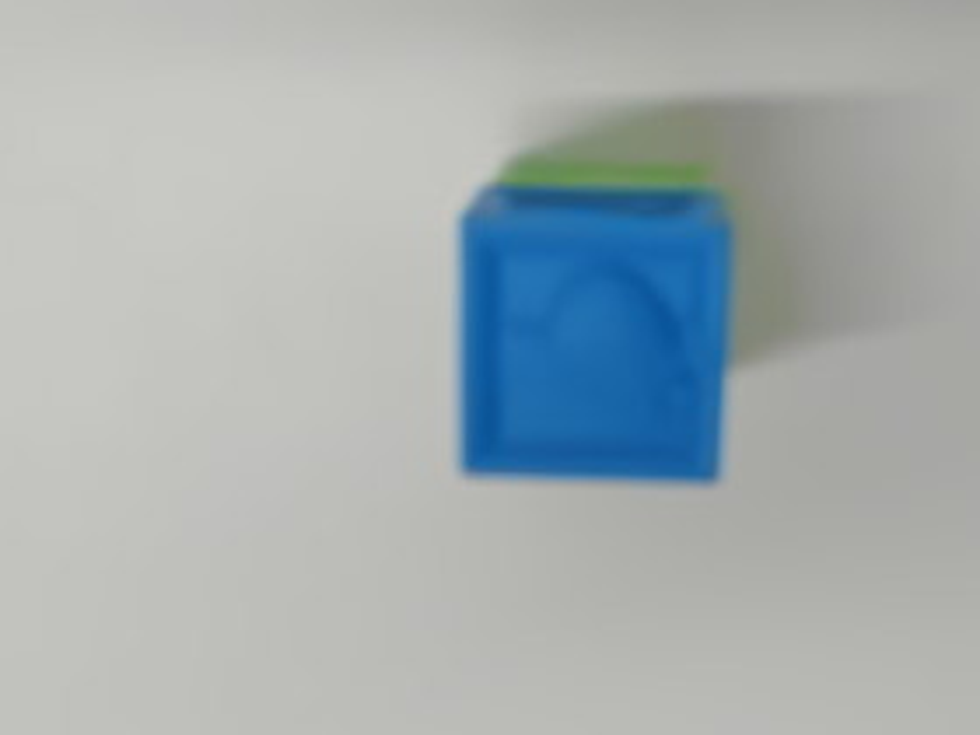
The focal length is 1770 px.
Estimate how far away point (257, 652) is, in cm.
48.9
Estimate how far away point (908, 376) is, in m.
0.464
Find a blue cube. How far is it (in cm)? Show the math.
Position in the image: (593, 285)
Edge pixels: (462, 330), (724, 335)
Span in pixels = √((724 − 462)² + (335 − 330)²) = 262 px
Physical span ≈ 5.3 cm
Distance = focal length × physical span ÷ span in pixels = 1770 × 5.3 ÷ 262 = 35.8 cm
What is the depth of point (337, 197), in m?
0.453
